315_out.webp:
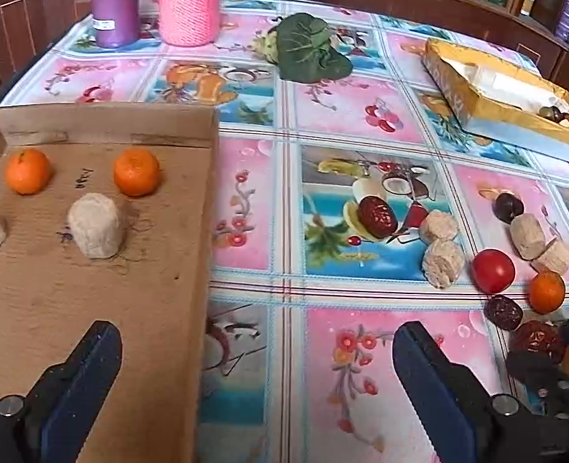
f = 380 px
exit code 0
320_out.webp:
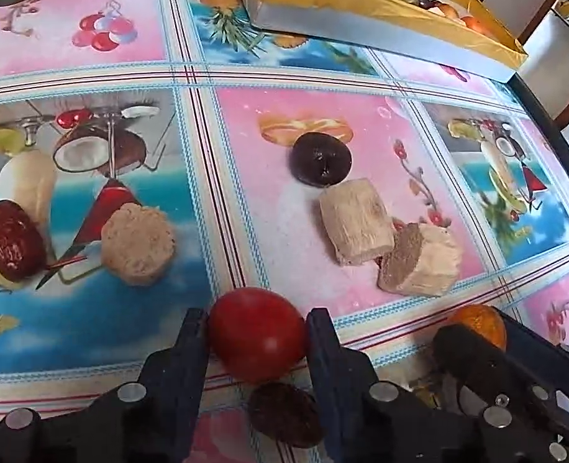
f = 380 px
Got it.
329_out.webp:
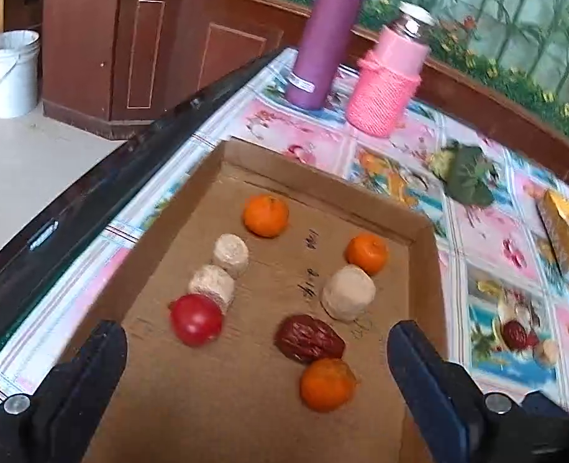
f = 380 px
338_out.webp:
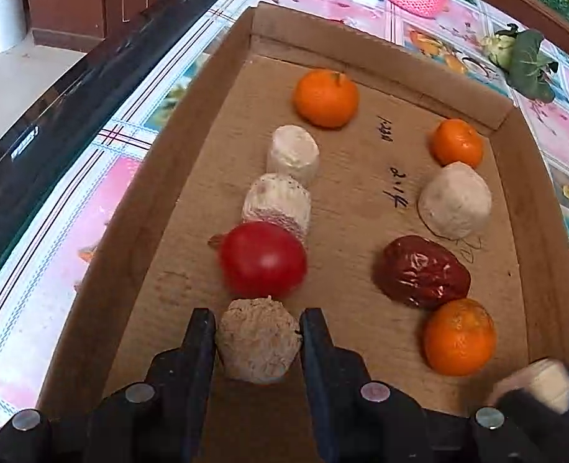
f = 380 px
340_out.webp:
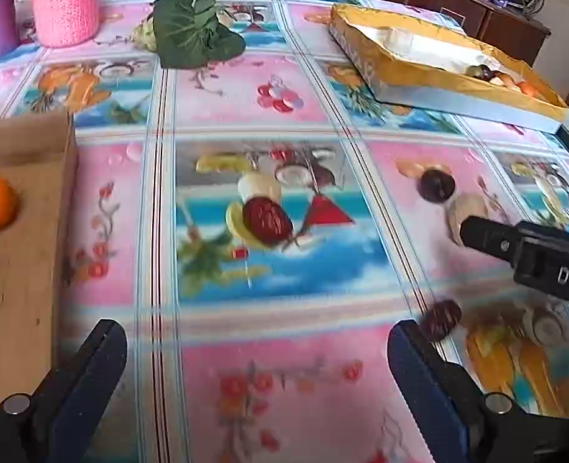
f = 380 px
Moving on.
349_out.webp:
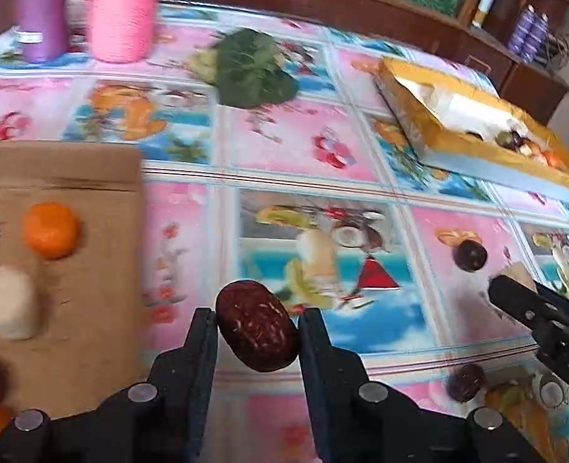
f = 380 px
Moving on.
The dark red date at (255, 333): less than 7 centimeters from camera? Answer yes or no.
No

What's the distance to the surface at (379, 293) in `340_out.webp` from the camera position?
Maybe 21 centimeters.

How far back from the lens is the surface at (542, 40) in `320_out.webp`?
It's about 95 centimeters away.

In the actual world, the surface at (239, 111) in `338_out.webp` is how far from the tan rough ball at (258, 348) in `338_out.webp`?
That's roughly 14 centimeters.

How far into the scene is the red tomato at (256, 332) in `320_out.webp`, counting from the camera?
It's about 11 centimeters away.

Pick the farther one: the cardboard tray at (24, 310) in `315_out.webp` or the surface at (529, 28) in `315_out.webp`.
The surface at (529, 28) in `315_out.webp` is the more distant one.

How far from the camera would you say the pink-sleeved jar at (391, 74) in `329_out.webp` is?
Estimated at 44 centimeters.

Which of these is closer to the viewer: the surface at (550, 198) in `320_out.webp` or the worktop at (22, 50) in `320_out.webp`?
The worktop at (22, 50) in `320_out.webp`.

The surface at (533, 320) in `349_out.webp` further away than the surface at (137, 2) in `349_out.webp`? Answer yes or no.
No

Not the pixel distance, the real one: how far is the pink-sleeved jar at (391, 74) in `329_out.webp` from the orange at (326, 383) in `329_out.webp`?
Approximately 39 centimeters.

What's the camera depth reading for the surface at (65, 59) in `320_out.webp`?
Close to 17 centimeters.

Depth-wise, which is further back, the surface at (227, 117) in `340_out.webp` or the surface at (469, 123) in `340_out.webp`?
the surface at (469, 123) in `340_out.webp`

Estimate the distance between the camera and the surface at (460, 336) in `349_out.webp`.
Roughly 24 centimeters.

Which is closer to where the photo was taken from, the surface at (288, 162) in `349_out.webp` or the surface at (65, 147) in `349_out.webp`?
That would be the surface at (65, 147) in `349_out.webp`.

